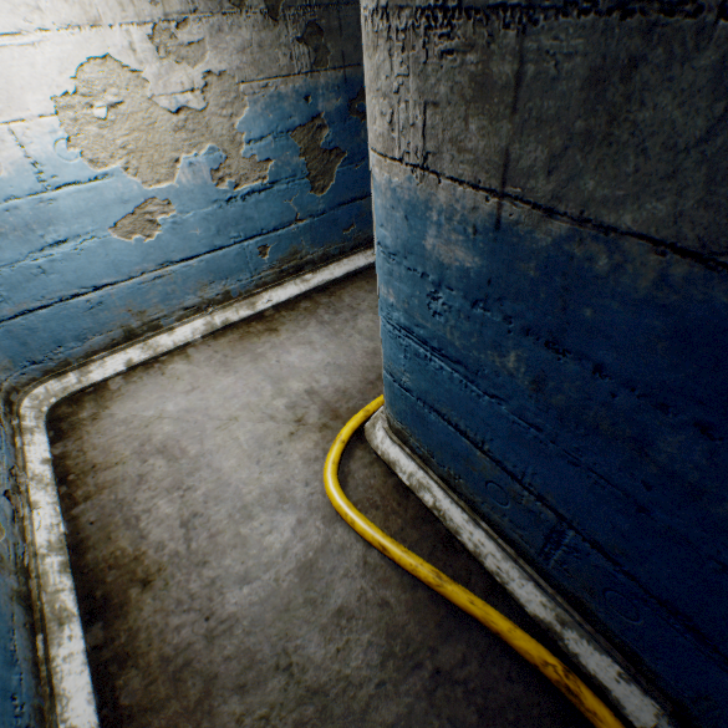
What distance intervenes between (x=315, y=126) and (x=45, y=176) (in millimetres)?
1743

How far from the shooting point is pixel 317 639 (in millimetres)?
1693

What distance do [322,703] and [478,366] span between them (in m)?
1.40

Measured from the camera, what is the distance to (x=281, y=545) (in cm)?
199

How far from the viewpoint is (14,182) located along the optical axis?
7.15 ft

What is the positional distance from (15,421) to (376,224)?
2556 mm

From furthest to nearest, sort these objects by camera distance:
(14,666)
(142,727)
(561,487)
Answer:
(142,727)
(14,666)
(561,487)

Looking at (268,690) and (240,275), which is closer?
(268,690)

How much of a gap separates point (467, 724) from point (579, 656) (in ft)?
1.61

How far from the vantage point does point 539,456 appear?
1287 mm

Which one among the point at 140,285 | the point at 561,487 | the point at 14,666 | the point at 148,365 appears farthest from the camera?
the point at 148,365

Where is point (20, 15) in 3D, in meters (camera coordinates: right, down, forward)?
(-1.61, -1.64, 1.88)

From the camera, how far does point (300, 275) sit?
357 centimetres

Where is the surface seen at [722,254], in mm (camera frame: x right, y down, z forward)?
(610, -187, 655)

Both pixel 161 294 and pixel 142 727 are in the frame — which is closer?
pixel 142 727

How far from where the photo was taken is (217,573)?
1920 mm

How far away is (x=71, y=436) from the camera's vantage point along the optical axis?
2606 millimetres

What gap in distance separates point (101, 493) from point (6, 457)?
1.61 feet

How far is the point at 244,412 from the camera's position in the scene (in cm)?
264

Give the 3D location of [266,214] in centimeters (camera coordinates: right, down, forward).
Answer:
(-75, -117, 311)

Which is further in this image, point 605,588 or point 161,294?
point 161,294

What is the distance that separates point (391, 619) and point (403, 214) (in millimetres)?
1634

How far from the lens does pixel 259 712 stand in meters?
1.54
